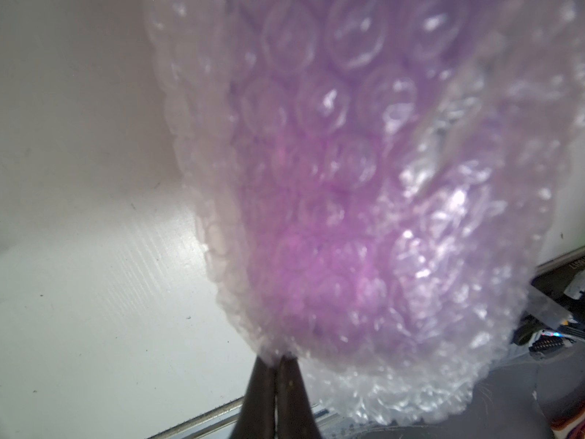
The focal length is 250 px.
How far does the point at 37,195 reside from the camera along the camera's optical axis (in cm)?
11.5

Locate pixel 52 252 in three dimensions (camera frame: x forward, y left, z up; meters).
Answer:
(0.126, 0.132, -0.017)

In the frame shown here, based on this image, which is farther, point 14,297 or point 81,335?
point 81,335

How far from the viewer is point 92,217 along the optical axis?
0.126 meters

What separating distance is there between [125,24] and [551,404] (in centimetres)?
70.4

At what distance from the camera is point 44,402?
0.528 ft

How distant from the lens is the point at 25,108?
0.102 meters

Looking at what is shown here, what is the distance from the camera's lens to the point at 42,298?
0.439 ft

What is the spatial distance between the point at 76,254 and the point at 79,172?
4.5cm

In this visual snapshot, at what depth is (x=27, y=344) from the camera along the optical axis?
0.464 feet

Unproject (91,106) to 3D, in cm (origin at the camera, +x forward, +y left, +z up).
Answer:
(10.9, 9.4, 5.0)

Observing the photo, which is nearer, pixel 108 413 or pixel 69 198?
pixel 69 198

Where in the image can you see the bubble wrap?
(421,227)

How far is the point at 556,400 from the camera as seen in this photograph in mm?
433

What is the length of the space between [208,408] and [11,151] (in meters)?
0.221

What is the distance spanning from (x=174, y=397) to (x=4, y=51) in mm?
227

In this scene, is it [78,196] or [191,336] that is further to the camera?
[191,336]

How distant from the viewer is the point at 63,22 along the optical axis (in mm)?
96
